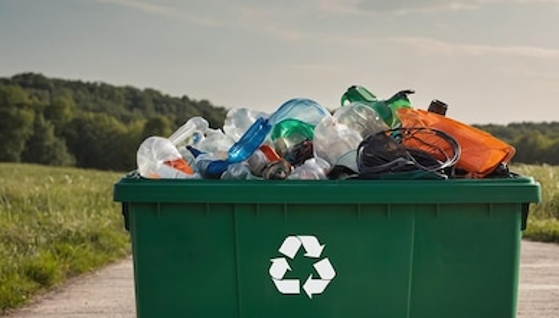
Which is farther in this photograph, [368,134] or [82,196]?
[82,196]

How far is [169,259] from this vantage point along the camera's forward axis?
454 cm

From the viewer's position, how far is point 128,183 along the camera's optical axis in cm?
449

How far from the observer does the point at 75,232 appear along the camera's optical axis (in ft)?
34.0

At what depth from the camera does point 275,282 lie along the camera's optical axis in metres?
4.51

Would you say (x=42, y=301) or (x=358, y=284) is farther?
(x=42, y=301)

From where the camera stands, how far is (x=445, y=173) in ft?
15.0

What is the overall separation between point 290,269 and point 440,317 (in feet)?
2.36

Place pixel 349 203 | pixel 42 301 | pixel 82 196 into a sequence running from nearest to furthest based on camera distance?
pixel 349 203 < pixel 42 301 < pixel 82 196

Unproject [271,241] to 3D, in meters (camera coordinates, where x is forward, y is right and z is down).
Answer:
(4.47, -0.03, 0.36)

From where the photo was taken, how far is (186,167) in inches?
186

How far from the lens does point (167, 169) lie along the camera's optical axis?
4.68 meters

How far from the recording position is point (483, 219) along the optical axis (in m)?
4.51

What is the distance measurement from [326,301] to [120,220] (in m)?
8.09

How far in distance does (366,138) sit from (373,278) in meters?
0.62

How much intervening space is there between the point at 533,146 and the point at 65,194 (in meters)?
58.2

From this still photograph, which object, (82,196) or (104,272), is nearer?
(104,272)

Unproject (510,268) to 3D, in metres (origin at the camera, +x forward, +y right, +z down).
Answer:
(4.55, 1.03, 0.49)

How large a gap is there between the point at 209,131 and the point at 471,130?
4.19 feet

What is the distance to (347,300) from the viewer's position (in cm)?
453

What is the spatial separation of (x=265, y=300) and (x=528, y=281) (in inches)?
177

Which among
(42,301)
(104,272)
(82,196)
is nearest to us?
(42,301)

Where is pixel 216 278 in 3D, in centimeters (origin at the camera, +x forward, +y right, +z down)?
(453, -28, 53)
